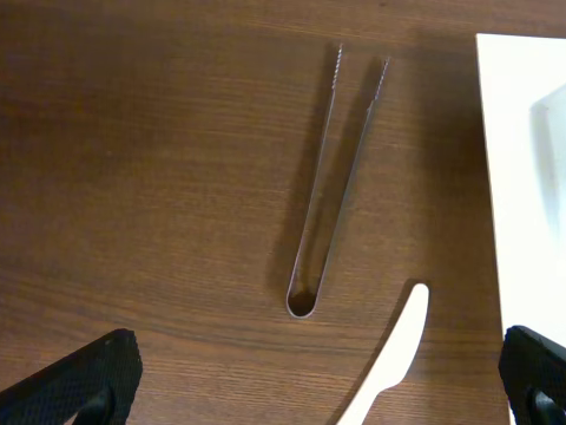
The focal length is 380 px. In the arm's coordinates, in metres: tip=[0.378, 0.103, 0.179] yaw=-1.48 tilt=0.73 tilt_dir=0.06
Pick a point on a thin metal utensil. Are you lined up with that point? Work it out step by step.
Thin metal utensil: at (302, 307)
Spot straight below the gripper: (314, 330)
Offset right in the image: about -0.010 m
Offset up in the image: about 0.016 m
Image right, in the arm's axes = (cos(yaw), sin(yaw)) = (cos(-1.48), sin(-1.48)) = (0.091, -0.996)
Image up, in the arm's axes = (-sin(yaw), cos(yaw)) = (0.996, 0.091)
Move = offset right * image right + offset up * image up = -0.010 * (0.091, -0.996) + 0.016 * (0.996, 0.091) = (0.015, 0.011) m
Target = tip + move = (0.378, 0.103) + (0.015, 0.011) = (0.393, 0.114) m
Length of the move = sqrt(0.015^2 + 0.011^2) = 0.019 m
Lined up (within 0.02 m)? 0.019 < 0.02, so yes
